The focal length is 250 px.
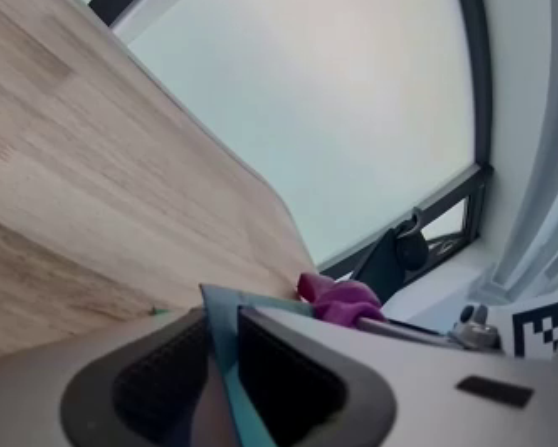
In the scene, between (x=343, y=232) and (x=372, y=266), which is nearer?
(x=372, y=266)

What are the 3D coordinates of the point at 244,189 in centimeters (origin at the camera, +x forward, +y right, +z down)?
(38.9, -5.2, -5.3)

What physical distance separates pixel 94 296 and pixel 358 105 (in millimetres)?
989

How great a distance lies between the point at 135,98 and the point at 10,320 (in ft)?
0.790

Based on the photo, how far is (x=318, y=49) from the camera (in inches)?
27.32

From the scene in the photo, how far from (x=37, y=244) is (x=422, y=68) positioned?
116.8cm

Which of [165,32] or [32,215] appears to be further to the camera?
[165,32]

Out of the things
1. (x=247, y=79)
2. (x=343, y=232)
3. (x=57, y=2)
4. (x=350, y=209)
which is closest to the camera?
(x=57, y=2)

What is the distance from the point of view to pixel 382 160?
111.1 centimetres

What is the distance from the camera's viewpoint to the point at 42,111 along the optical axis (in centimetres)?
9.8

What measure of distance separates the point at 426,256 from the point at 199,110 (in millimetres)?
1025

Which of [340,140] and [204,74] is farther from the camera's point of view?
[340,140]

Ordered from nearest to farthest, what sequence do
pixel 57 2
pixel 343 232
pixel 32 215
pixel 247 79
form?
pixel 32 215 → pixel 57 2 → pixel 247 79 → pixel 343 232

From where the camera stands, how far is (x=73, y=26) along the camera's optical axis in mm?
160

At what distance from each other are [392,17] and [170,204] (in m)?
0.942

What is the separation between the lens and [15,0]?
0.296 ft

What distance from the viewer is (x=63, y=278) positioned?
0.081 m

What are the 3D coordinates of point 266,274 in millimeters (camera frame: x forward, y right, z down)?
(285, -13, 57)

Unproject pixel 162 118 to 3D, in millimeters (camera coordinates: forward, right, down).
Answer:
(251, -131, -120)

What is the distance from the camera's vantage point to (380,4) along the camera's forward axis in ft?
2.075

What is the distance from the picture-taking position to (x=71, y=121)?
0.119 metres

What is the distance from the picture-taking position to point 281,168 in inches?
38.92

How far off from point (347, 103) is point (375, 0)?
0.356m
